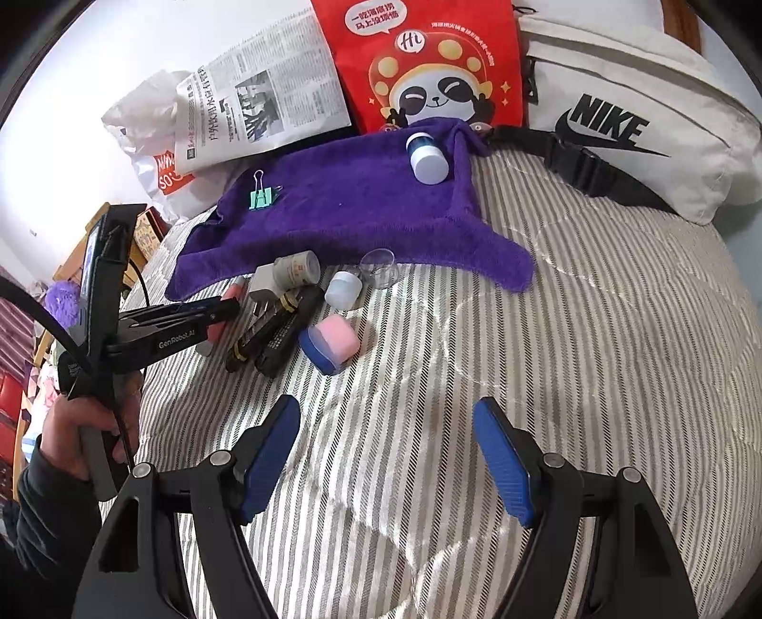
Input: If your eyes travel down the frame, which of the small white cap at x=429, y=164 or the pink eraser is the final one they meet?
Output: the pink eraser
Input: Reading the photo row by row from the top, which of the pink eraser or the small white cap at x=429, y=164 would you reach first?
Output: the small white cap
